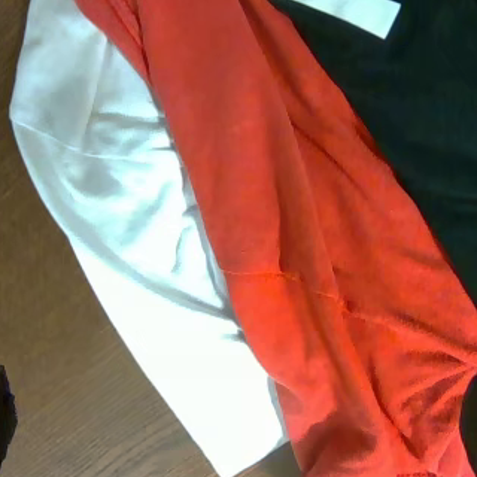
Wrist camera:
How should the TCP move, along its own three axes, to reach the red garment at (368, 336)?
right: 6.1cm; down: 7.4cm; forward: 11.1cm
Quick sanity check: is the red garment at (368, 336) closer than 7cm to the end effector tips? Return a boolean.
false
